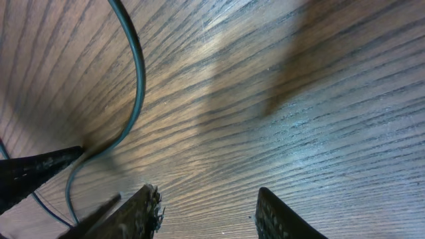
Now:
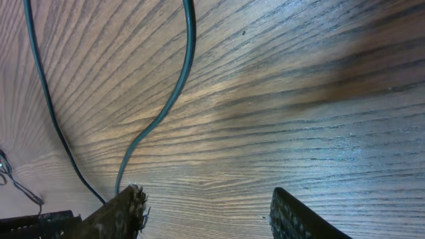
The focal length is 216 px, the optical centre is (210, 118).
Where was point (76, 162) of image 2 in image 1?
[35, 194]
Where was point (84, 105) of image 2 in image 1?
[23, 133]
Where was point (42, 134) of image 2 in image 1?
out of view
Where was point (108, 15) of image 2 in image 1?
[14, 40]
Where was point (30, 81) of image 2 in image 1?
out of view
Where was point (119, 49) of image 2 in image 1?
[36, 72]
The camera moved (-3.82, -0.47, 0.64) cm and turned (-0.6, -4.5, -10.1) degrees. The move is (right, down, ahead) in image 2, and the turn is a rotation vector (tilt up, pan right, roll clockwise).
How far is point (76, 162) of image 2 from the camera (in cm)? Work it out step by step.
Match in image 1: (35, 194)
Lens distortion: small
With the camera's turn undone = (35, 194) rotated by (0.6, 4.5, 10.1) degrees = (52, 159)
Shift in x = 52 - 76 = -24 px
Pixels from centre = 52 - 210 = -158 px
Depth = (focal length * move right - pixels from centre * move ahead) / shift = (216 * (-3.82) - (-158) * 0.64) / (-24) = (-825.12 - (-101.12)) / (-24) = -724 / (-24) = 30.2 cm
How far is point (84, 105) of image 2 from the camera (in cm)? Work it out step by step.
Match in image 1: (23, 133)
Lens distortion: small
With the camera's turn undone = (23, 133) rotated by (0.6, 4.5, 10.1) degrees = (51, 100)
Shift in x = 51 - 84 = -33 px
Pixels from centre = 51 - 210 = -159 px
Depth = (focal length * move right - pixels from centre * move ahead) / shift = (216 * (-3.82) - (-159) * 0.64) / (-33) = (-825.12 - (-101.76)) / (-33) = -723.36 / (-33) = 21.9 cm
